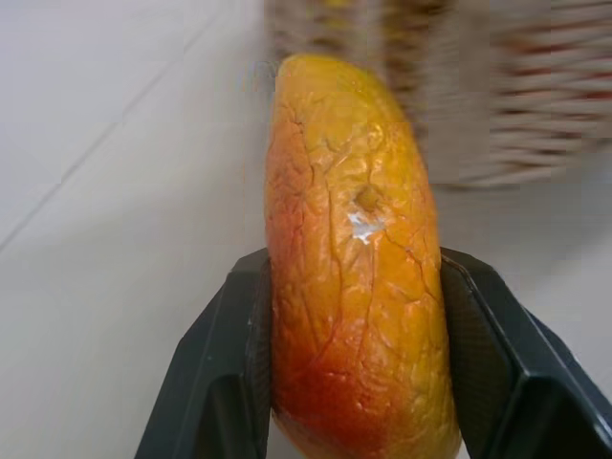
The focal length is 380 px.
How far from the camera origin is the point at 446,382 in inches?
2.68

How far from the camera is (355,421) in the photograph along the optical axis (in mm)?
63

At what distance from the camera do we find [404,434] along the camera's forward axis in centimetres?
6.4

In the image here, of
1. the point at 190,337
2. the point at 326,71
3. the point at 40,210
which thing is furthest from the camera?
the point at 40,210

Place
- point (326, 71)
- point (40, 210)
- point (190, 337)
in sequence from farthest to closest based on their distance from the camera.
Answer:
1. point (40, 210)
2. point (326, 71)
3. point (190, 337)

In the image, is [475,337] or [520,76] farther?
[520,76]

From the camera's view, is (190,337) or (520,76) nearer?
(190,337)

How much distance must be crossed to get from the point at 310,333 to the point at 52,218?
17.8 centimetres

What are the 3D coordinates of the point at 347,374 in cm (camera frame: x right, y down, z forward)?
(0.7, 2.4, 6.4)

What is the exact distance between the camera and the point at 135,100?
0.230 meters

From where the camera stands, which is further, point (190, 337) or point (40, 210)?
point (40, 210)

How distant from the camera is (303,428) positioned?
68mm

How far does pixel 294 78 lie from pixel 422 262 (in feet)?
0.180

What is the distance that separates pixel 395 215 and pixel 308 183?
1.8cm

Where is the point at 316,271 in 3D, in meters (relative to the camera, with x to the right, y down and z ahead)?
(0.002, 0.007, 0.068)

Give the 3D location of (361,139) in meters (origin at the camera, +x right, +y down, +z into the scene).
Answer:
(0.012, -0.019, 0.079)

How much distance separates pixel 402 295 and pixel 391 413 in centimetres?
2.0

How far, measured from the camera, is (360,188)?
0.242 feet

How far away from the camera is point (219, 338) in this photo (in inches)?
2.38

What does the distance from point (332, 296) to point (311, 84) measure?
0.051 metres

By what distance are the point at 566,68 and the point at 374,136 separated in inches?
2.50

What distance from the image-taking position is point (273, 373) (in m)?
0.070

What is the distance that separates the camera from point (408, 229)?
0.239 ft
